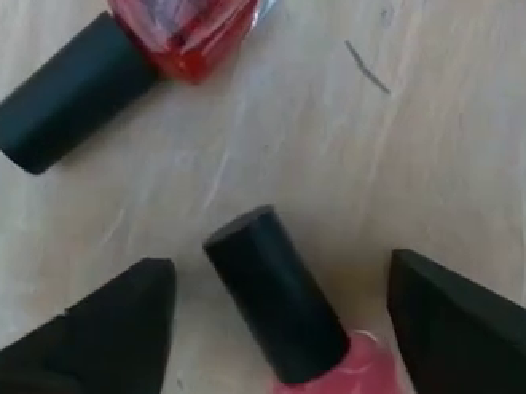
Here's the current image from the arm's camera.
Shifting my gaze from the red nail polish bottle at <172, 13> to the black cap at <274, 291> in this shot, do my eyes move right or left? right
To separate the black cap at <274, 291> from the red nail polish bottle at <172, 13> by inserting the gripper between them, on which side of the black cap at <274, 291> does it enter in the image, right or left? left
